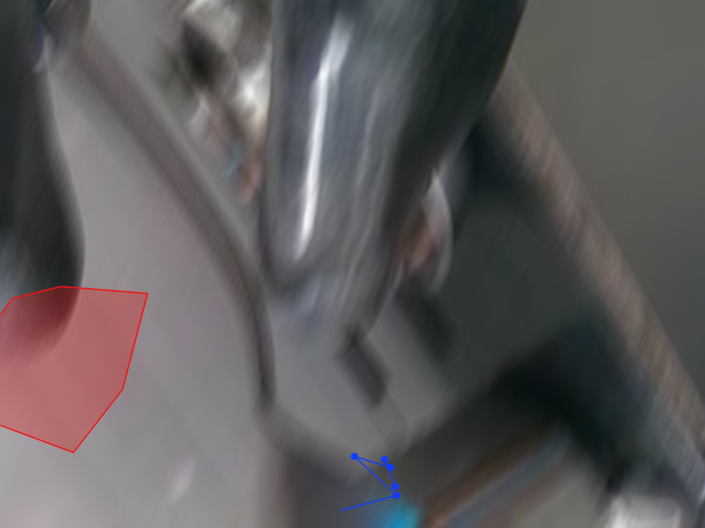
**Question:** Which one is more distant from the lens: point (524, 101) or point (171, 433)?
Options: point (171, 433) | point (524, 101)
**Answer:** point (171, 433)

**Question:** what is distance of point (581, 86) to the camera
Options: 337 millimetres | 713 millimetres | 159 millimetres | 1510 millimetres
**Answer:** 337 millimetres

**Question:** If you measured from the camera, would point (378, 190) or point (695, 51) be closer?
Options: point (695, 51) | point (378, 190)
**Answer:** point (378, 190)

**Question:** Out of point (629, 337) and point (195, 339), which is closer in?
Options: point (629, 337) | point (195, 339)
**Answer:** point (629, 337)

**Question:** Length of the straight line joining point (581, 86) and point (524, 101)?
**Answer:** 22 millimetres.

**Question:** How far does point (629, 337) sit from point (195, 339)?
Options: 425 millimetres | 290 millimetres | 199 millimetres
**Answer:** 425 millimetres

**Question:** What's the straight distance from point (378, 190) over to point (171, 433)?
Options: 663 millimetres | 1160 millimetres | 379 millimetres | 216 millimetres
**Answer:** 663 millimetres

